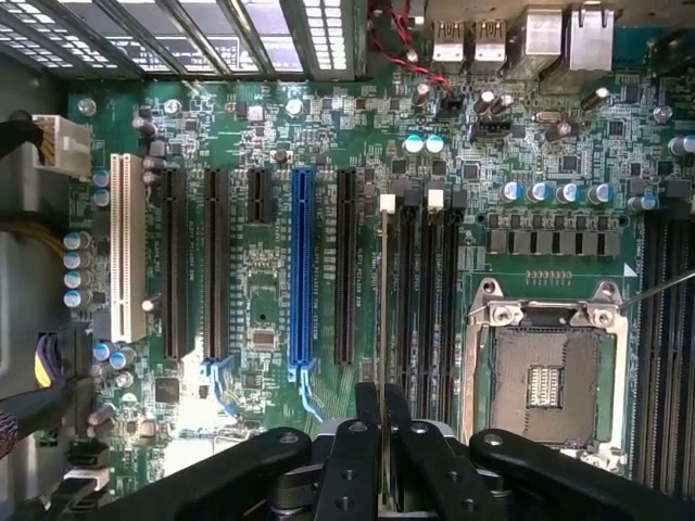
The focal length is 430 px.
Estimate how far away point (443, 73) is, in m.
0.195
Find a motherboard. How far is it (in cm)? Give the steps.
Location: (280, 233)
Opposite edges: (66, 277), (642, 251)
Size in pixels = √((642 - 66)² + (277 - 251)²) = 577 px
Real size ≈ 27.1 cm
Depth = focal length · real size / size in pixels = 430 · 27.1 / 577 = 20.2 cm
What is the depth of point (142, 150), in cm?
20.3
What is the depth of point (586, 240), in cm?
19.3
